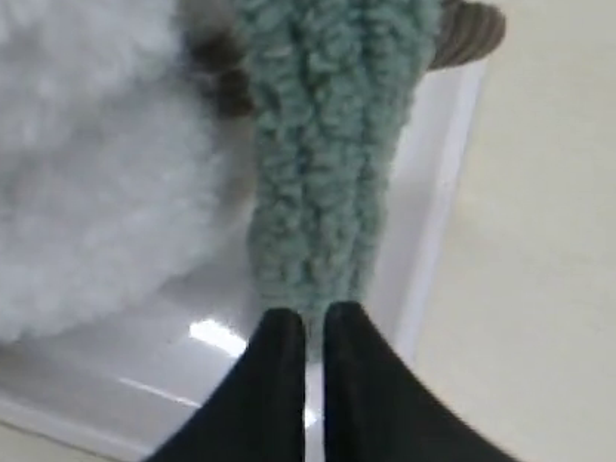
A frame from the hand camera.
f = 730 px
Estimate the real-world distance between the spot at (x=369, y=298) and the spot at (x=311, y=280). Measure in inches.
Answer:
3.8 in
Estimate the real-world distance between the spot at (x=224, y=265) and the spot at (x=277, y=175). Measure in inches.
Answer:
4.3 in
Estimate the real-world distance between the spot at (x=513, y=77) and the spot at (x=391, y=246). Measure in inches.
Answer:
3.4 in
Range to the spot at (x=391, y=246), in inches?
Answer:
9.9 in
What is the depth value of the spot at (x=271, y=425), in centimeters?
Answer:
8.1 cm
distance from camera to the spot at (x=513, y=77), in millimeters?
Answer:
280 mm
